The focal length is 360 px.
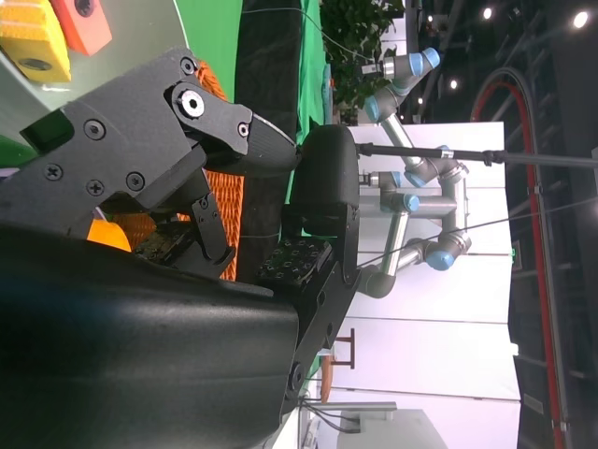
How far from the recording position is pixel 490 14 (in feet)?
16.00

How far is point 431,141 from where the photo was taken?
6.728 ft

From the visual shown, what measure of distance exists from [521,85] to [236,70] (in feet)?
13.72

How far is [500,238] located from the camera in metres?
1.92

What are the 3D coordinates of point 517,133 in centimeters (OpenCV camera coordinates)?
(270.1, -113.3, 452.6)

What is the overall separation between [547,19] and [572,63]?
2.270 ft

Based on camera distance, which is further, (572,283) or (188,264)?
(572,283)

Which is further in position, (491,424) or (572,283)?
(572,283)

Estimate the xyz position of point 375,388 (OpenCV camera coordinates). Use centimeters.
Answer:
(38.1, 85.9, 188.5)

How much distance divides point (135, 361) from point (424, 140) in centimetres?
217.3

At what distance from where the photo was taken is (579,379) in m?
3.38

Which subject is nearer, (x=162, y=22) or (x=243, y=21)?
(x=162, y=22)

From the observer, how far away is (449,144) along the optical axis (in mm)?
2036

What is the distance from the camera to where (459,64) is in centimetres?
538.5

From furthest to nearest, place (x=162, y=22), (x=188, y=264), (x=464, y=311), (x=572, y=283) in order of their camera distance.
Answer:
(x=572, y=283)
(x=464, y=311)
(x=162, y=22)
(x=188, y=264)

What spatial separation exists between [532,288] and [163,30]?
4922 millimetres

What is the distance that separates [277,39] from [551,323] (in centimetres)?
398.6

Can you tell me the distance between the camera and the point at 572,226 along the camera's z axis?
368.5 cm

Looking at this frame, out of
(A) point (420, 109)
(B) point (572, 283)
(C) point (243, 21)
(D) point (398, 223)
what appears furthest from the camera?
(A) point (420, 109)

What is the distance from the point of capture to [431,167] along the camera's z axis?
1.75 meters

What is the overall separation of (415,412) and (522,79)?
13.619 feet

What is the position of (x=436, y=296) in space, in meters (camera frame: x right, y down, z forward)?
(0.738, 0.402, 1.988)

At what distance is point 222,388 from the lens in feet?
0.27
